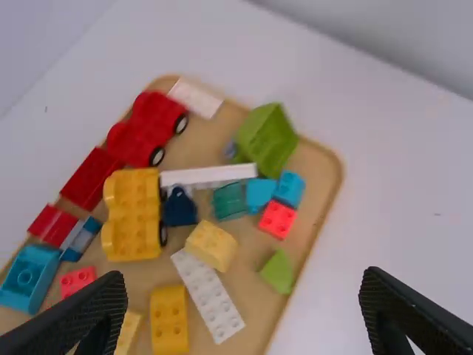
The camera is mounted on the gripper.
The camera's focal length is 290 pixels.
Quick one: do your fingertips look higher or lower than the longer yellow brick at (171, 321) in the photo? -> Higher.
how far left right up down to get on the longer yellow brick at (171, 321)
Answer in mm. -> 69 millimetres to the left / 167 millimetres down.
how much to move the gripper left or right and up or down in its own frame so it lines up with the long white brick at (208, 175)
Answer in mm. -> 37 millimetres to the left / 55 millimetres down.
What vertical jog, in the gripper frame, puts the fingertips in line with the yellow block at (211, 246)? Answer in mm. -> 111 millimetres down.
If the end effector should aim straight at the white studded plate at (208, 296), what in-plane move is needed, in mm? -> 36 millimetres to the left / 161 millimetres down.
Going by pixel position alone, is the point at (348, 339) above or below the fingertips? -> Below.
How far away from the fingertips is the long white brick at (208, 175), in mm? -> Around 212 millimetres.
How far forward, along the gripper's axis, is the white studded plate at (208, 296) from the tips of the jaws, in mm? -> Around 140 millimetres.
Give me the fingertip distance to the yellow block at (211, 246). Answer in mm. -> Around 195 millimetres.
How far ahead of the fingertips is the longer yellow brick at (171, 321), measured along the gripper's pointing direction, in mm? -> Around 115 millimetres.
